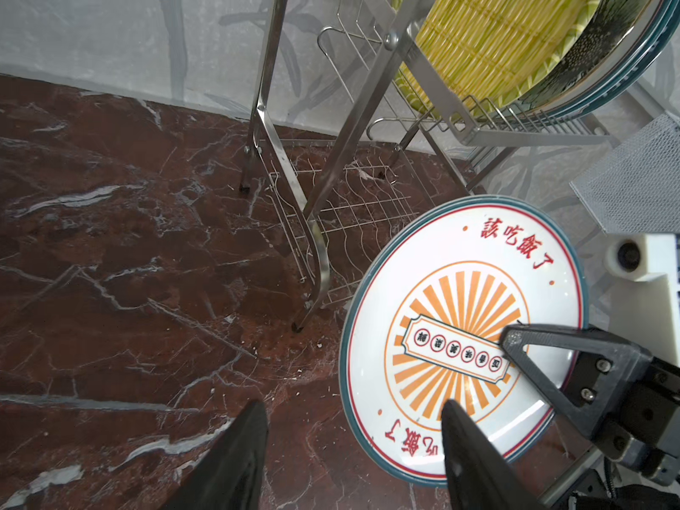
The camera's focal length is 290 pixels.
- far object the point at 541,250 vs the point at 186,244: the point at 186,244
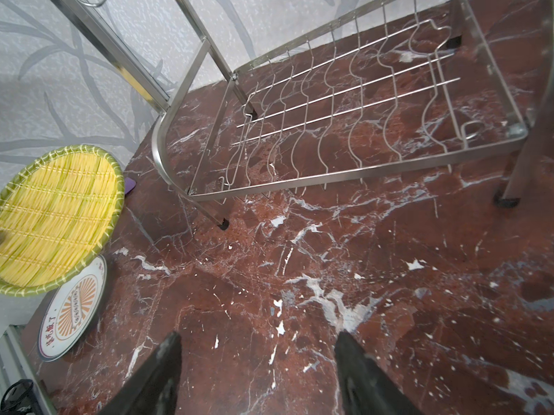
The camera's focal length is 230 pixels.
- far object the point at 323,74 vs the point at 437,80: the point at 323,74
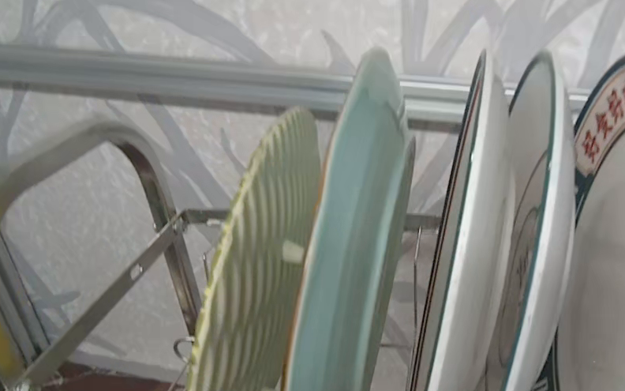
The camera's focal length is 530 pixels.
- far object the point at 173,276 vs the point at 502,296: the point at 173,276
